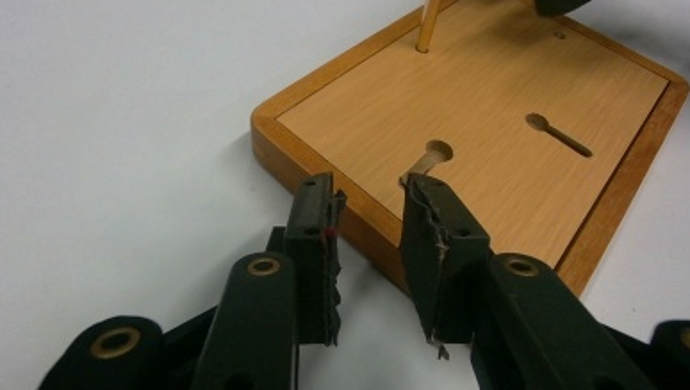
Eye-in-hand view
From where the picture was taken, the surface at <345, 248> is about 14 cm away.
The depth of the surface at <617, 111> is 17 cm.
The image puts the surface at <50, 298> at a depth of 11 cm.
The estimated depth of the surface at <286, 102> from the camera is 14 cm.
Looking through the camera, the surface at <651, 152> is about 15 cm away.
The camera is separated from the surface at <106, 198> by 14 cm.
Looking through the camera, the surface at <407, 98> is about 15 cm away.
